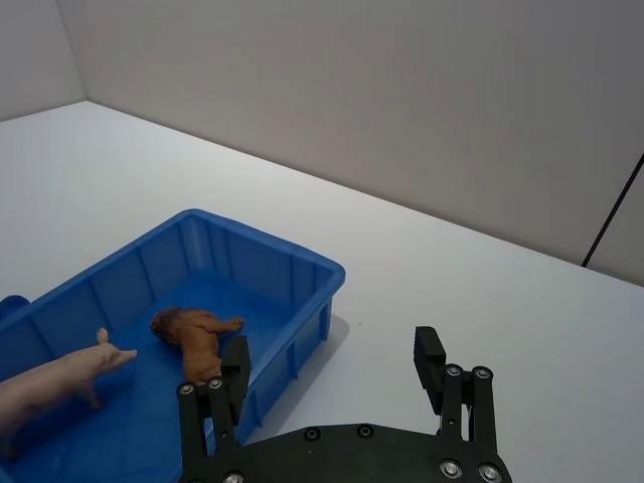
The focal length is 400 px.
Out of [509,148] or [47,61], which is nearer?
[509,148]

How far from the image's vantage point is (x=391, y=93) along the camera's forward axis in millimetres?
481

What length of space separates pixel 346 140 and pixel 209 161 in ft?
0.745

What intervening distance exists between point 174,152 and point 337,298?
0.415 metres

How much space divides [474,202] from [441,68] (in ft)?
0.538

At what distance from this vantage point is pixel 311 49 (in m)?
0.511

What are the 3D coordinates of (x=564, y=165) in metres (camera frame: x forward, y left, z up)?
(0.415, -0.258, 0.081)

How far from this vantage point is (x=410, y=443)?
10.8 cm

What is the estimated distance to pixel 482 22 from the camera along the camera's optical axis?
393 mm

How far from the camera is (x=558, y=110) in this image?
39.3 centimetres

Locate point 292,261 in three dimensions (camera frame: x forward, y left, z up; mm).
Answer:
(345, 24, -17)

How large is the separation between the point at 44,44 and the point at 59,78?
63 mm

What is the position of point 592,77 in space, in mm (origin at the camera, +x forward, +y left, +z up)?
(366, -254, 153)

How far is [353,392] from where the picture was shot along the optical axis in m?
0.313

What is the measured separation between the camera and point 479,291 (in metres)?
0.409

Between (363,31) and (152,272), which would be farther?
(363,31)

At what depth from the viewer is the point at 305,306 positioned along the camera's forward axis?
0.290 m

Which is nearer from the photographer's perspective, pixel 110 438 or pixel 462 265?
pixel 110 438

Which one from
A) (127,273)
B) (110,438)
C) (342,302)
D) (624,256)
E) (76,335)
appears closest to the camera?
(110,438)

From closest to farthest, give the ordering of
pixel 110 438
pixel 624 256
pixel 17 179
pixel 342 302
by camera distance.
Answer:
pixel 110 438 < pixel 342 302 < pixel 624 256 < pixel 17 179

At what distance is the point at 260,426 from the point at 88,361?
5.02 inches

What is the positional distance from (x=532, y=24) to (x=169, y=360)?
1.471 feet

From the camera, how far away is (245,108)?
0.621m
